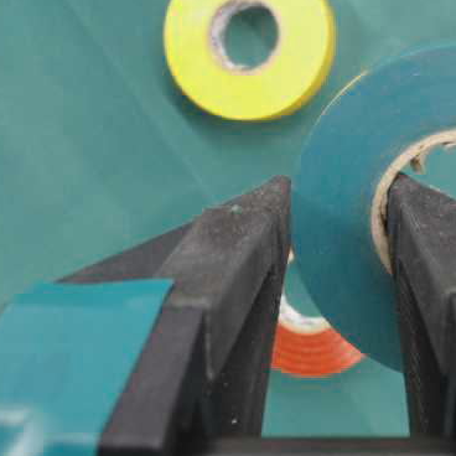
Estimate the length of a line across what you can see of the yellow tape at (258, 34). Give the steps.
Actual span ≈ 7.8 cm
Opposite edges: (164, 34), (333, 34)
Apparent span = 333 - 164 = 169 px
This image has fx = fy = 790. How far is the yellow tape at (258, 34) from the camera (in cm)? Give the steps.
Distance from the camera = focal length * actual span / apparent span = 790 * 7.8 / 169 = 36.5 cm
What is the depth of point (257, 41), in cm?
36.7
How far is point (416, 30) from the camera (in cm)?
35.3
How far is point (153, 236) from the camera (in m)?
0.378
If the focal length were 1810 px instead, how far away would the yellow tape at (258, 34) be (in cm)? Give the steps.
Distance from the camera = focal length * actual span / apparent span = 1810 * 7.8 / 169 = 83.5 cm
